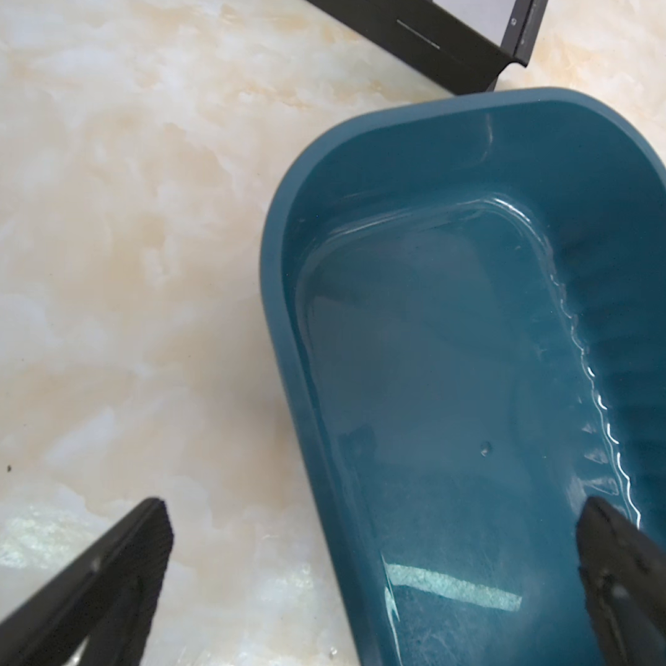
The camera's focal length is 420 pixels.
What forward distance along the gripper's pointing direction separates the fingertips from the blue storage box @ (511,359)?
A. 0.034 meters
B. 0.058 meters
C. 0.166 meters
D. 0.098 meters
D
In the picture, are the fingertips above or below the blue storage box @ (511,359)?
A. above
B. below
B
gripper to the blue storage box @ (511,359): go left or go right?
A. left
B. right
B
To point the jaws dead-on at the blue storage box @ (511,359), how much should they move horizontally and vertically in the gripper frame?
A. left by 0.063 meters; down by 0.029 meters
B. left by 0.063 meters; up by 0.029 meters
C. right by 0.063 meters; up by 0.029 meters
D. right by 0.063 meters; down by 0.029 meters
D
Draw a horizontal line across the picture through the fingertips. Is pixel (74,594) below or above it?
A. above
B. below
B
